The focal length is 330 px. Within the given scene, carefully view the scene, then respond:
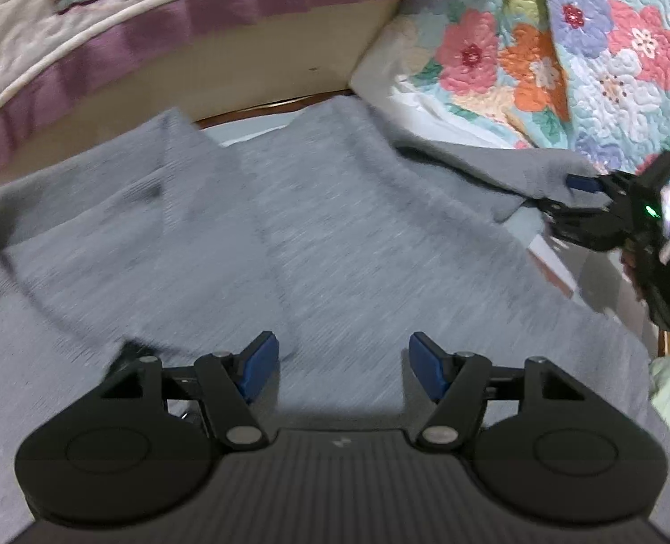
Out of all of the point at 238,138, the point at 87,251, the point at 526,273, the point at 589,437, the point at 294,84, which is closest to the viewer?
the point at 589,437

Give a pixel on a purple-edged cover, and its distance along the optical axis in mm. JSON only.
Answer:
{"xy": [113, 33], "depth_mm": 168}

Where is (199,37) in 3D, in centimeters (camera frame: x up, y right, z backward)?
(20.4, -12.0, -22.4)

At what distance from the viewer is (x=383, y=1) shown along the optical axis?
1.047 feet

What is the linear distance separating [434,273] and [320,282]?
78mm

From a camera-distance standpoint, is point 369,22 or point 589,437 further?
point 369,22

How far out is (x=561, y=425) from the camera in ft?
0.182

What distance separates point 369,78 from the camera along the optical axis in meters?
0.408

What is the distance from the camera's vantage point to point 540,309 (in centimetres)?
22.5

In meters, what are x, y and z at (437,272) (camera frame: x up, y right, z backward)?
(-0.001, 0.069, -0.221)

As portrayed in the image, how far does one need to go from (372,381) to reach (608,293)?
30.9 cm

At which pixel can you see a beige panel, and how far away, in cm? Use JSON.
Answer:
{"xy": [291, 52], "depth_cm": 31.2}

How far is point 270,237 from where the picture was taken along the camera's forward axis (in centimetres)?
21.5

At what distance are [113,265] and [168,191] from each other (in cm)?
6.6

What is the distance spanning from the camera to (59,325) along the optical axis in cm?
13.7

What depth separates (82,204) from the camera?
0.200m

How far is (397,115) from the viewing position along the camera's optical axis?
390 mm

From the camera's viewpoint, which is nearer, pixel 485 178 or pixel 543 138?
pixel 485 178

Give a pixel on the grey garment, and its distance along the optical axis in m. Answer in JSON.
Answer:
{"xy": [255, 235], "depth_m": 0.207}

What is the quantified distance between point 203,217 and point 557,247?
1.112 ft
